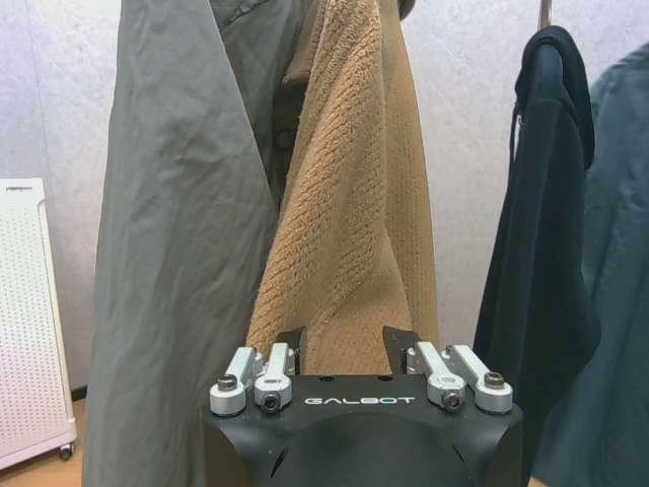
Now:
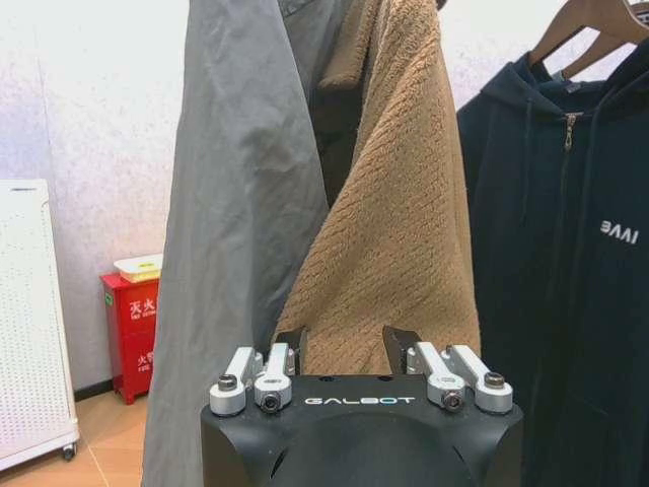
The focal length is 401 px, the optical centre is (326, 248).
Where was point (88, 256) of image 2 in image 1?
[85, 255]
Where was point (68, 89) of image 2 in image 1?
[64, 88]
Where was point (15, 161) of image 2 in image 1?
[11, 160]
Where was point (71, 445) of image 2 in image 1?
[68, 445]
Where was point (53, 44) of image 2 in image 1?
[48, 42]
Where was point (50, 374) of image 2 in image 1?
[46, 374]
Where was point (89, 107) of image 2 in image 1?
[85, 105]
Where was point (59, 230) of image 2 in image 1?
[56, 229]
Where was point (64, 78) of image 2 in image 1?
[60, 77]
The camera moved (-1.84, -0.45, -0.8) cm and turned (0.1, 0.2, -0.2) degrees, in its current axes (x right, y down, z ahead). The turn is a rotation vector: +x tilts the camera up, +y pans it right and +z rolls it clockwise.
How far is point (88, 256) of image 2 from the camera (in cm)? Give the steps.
Match in image 1: (85, 255)
Lens distortion: small
Corrected for the turn = (85, 255) rotated by (-0.1, -0.2, 0.2) degrees = (83, 255)
Disparity in x = 83 - 88 = -5 px, too small to triangulate
Depth by eye ≈ 182.2 cm
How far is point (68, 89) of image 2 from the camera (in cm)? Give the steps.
Match in image 1: (64, 88)
Lens distortion: small
Corrected for the turn = (64, 88) rotated by (-0.1, -0.2, 0.2) degrees = (63, 88)
Disparity in x = 63 - 68 = -5 px, too small to triangulate
Depth by eye ≈ 167.6 cm
